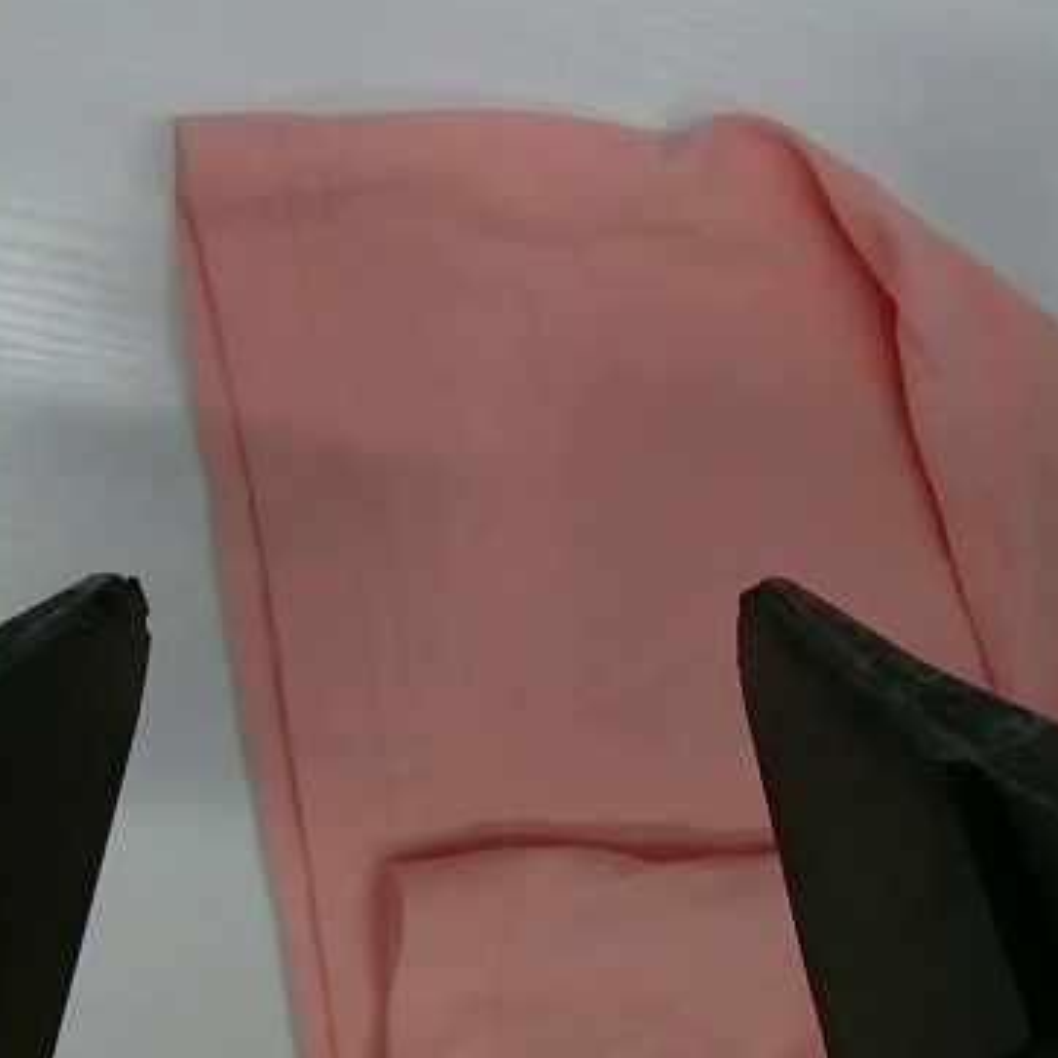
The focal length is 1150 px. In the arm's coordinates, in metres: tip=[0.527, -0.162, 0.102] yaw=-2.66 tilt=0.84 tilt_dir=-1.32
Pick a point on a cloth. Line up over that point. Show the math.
Cloth: at (547, 381)
Where the gripper would land: (359, 520)
Offset right in the picture ≈ 0.039 m
Offset up in the picture ≈ 0.027 m
Picture right, in the arm's axes = (cos(yaw), sin(yaw)) = (cos(-2.66), sin(-2.66)) = (-0.886, -0.463)
Picture up, in the arm's axes = (-sin(yaw), cos(yaw)) = (0.463, -0.886)
Move = offset right * picture right + offset up * picture up = 0.039 * (-0.886, -0.463) + 0.027 * (0.463, -0.886) = (-0.022, -0.042) m
Goal = tip + move = (0.527, -0.162) + (-0.022, -0.042) = (0.505, -0.204) m
Distance to move = sqrt((-0.022)^2 + (-0.042)^2) = 0.047 m
Lined up before moving (within 0.02 m)? 0.047 >= 0.02, so no
